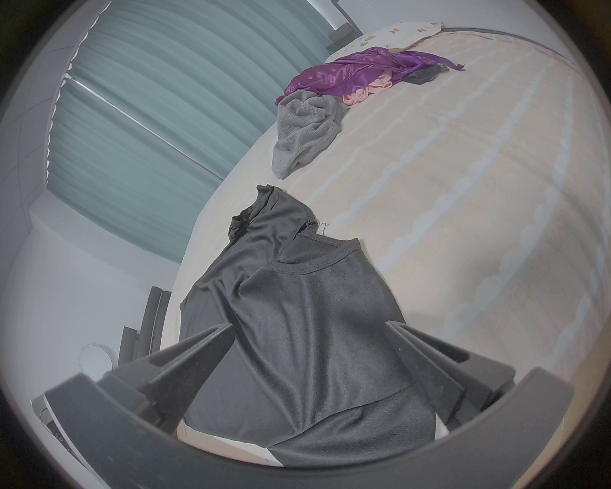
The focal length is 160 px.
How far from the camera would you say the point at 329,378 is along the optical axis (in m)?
0.122

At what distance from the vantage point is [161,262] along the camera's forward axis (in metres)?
1.946

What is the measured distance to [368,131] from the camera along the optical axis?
23.8 centimetres

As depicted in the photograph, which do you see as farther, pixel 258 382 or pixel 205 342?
pixel 258 382

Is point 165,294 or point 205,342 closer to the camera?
point 205,342

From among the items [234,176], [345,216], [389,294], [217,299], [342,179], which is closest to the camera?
[389,294]

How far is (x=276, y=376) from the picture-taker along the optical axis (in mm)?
154

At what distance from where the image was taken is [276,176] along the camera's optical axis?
39.8 centimetres

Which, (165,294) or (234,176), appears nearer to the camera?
(234,176)

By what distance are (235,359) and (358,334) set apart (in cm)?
19.4

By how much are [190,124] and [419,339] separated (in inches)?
70.13

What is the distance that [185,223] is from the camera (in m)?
1.737

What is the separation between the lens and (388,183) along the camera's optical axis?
0.172 metres

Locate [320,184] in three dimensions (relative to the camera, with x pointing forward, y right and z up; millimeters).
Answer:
(257, 26, 97)

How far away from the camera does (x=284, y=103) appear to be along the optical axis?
0.287 metres

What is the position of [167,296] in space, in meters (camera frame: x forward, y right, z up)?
(1.783, -1.873, -0.702)

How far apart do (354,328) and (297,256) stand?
0.108 metres

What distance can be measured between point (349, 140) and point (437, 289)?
27.4cm

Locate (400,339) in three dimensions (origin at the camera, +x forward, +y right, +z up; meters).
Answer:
(0.071, 0.049, -0.049)

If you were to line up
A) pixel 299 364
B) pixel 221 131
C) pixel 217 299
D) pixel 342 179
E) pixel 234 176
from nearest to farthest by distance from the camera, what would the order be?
1. pixel 299 364
2. pixel 342 179
3. pixel 217 299
4. pixel 234 176
5. pixel 221 131

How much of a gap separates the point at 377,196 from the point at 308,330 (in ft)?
0.542

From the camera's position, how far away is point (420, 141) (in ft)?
0.529

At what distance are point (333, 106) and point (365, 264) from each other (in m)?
0.363
